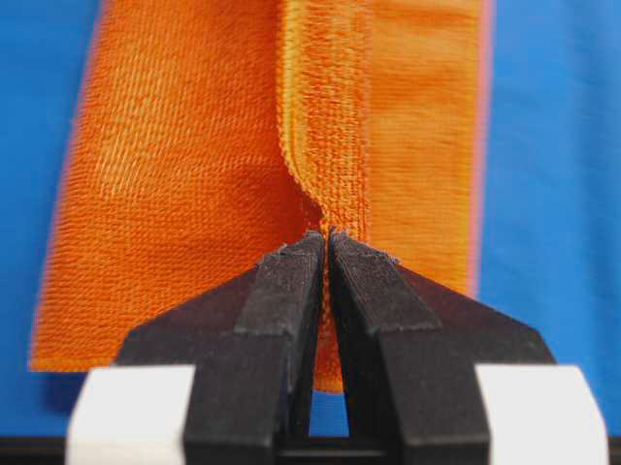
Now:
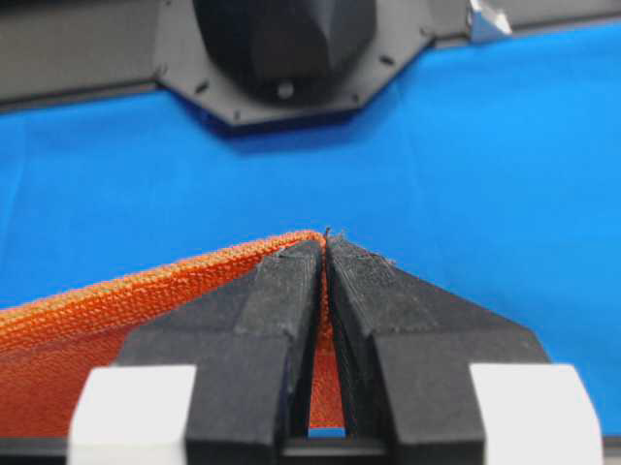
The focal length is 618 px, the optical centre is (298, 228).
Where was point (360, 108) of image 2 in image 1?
out of view
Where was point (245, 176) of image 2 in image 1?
out of view
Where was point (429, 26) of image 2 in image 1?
out of view
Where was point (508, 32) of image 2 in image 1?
out of view
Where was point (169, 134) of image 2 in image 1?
out of view
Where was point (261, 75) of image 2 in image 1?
out of view
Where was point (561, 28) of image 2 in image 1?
out of view
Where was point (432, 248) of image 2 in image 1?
out of view
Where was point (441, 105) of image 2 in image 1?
out of view
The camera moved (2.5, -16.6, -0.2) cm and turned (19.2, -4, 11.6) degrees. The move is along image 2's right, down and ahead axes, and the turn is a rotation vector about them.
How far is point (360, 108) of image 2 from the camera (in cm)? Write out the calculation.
In image 1: out of view, so can't triangulate
Depth ≈ 39.7 cm
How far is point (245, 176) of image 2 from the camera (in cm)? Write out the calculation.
In image 1: out of view, so can't triangulate
Depth ≈ 39.6 cm
